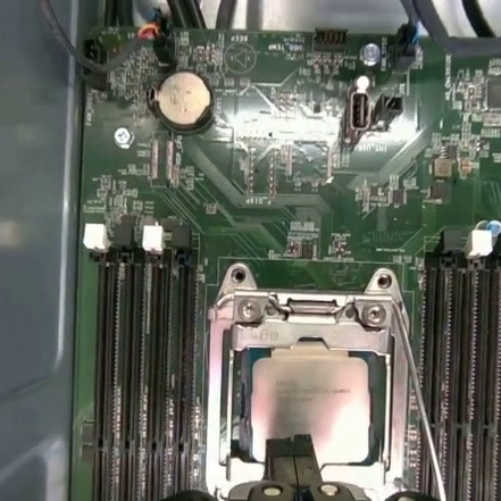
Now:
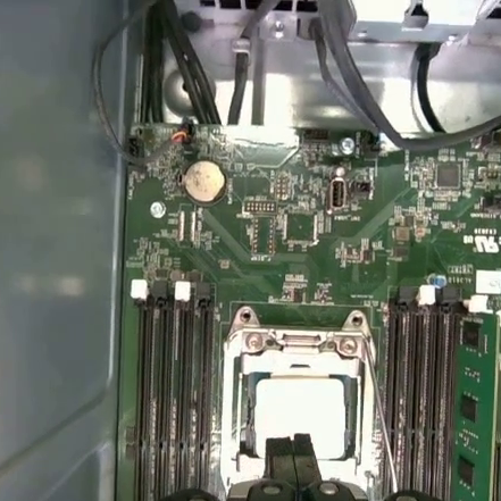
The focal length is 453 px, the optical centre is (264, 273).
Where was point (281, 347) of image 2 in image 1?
[285, 315]
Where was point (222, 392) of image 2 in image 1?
[207, 376]
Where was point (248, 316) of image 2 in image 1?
[241, 276]
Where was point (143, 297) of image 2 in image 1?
[101, 247]
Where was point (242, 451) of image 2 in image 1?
[234, 453]
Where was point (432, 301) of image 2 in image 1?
[487, 251]
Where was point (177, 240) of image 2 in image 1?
[150, 178]
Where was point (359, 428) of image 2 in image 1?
[388, 423]
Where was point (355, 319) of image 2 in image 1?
[381, 280]
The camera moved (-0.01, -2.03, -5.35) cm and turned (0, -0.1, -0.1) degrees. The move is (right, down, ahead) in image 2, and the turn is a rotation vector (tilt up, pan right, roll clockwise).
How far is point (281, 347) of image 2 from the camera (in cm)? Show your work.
In image 1: (285, 315)
Lens distortion: small
With the camera's turn undone = (285, 315) rotated by (0, 0.1, 0.1) degrees = (286, 315)
Shift in y = 315 − 347 = -32 px
Pixels from centre = 315 − 273 = 42 px
Depth = (focal length × move down − pixels from centre × move ahead) ÷ shift = (453 × (-2.03) − 42 × (-5.35)) ÷ (-32) = (-919.59 − (-224.7)) ÷ (-32) = -694.89 ÷ (-32) = 21.7 cm
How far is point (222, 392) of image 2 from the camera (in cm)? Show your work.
In image 1: (207, 376)
Lens distortion: small
With the camera's turn undone = (207, 376) rotated by (0, 0.1, 0.1) degrees = (208, 376)
Shift in y = 376 − 392 = -16 px
Pixels from centre = 376 − 273 = 103 px
Depth = (focal length × move down − pixels from centre × move ahead) ÷ shift = (453 × (-2.03) − 103 × (-5.35)) ÷ (-16) = (-919.59 − (-551.05)) ÷ (-16) = -368.54 ÷ (-16) = 23.0 cm
